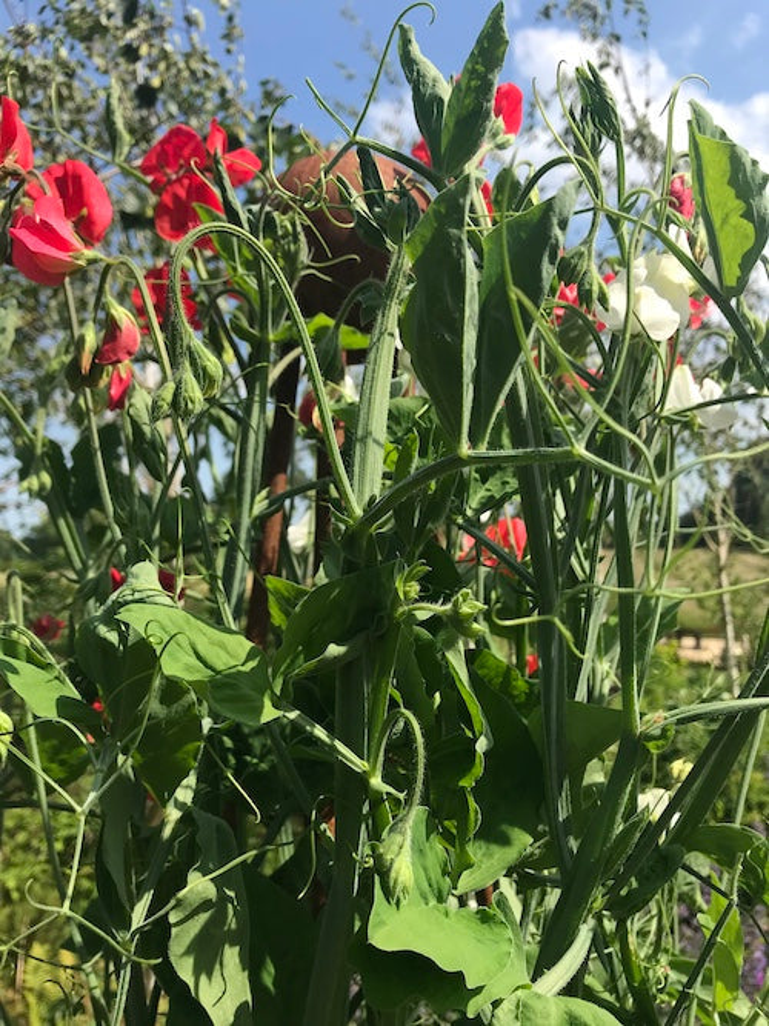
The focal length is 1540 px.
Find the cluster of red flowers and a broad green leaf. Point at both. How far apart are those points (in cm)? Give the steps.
Cluster of red flowers: at (191, 176), depth ≈ 67.9 cm
Broad green leaf: at (443, 308), depth ≈ 42.0 cm
Difference in the image plane ≈ 13.7 cm
Depth difference = 67.9 − 42.0 = 25.9 cm
Distance = √(difference in the image plane² + depth difference²) = √(13.7² + 25.9²) = 29.3 cm
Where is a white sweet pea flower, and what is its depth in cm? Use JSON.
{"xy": [651, 297], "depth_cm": 50.0}
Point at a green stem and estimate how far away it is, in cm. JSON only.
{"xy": [302, 339], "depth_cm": 46.3}
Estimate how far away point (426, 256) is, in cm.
41.8
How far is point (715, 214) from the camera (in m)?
0.446
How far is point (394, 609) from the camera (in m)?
0.465
